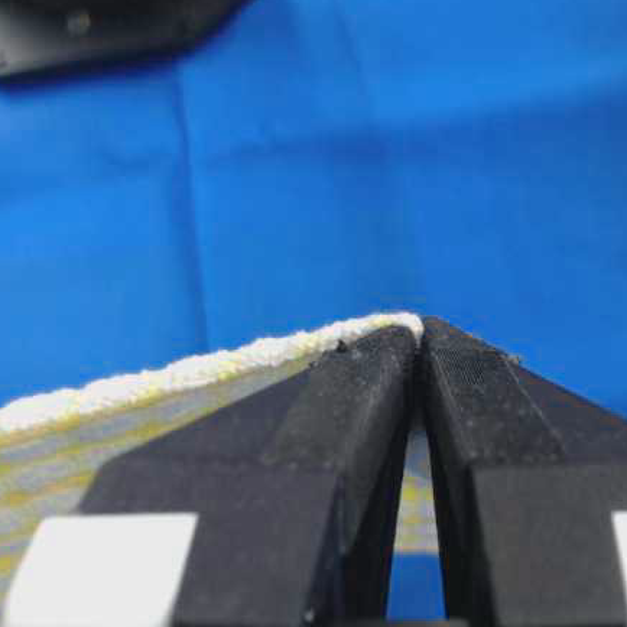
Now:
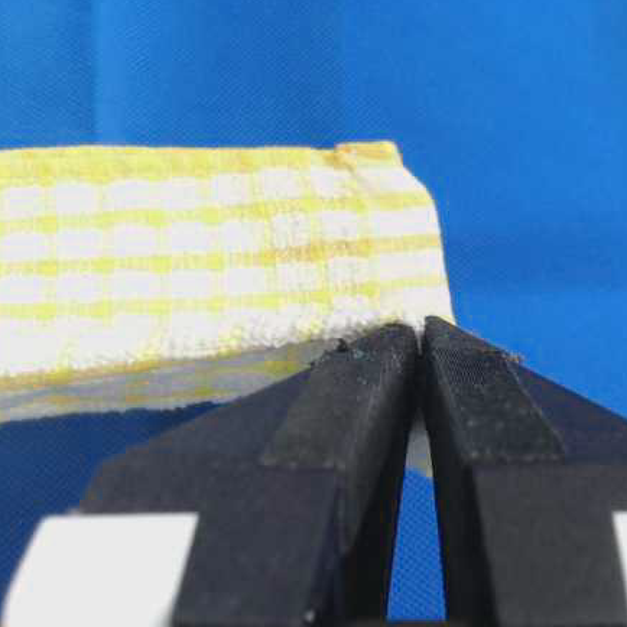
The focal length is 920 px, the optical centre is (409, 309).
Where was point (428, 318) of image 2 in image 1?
moved
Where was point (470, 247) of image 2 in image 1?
out of view
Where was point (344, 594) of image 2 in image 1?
on the gripper
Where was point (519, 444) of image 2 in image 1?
on the gripper
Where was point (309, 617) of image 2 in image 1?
on the gripper
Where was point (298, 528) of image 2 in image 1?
on the gripper
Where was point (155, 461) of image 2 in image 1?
on the gripper
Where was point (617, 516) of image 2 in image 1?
on the gripper
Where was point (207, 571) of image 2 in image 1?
on the gripper
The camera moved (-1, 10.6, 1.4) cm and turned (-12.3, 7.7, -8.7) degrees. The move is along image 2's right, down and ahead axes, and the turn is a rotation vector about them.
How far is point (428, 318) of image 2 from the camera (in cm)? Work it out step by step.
Match in image 1: it moved, so can't triangulate
Estimated depth ≈ 16.2 cm
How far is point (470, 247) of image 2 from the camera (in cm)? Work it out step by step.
Match in image 1: out of view, so can't triangulate
Estimated depth ≈ 25.6 cm
